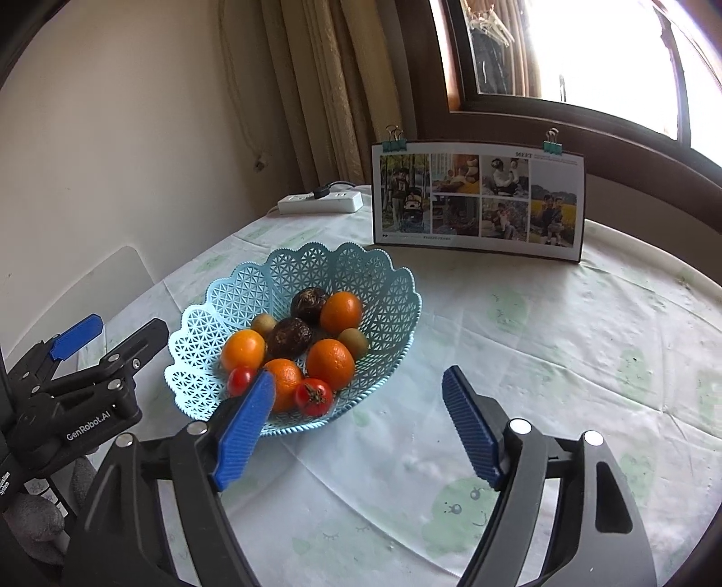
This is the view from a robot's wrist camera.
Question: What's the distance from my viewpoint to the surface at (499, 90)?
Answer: 1099 mm

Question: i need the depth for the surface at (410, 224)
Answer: 359 mm

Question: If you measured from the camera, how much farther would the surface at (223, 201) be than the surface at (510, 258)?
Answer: 437 mm

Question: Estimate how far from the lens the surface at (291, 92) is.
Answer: 683 mm

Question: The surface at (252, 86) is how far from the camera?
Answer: 643 mm

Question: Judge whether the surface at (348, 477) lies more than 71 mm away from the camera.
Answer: Yes

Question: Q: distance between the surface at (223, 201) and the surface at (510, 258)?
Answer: 792 mm

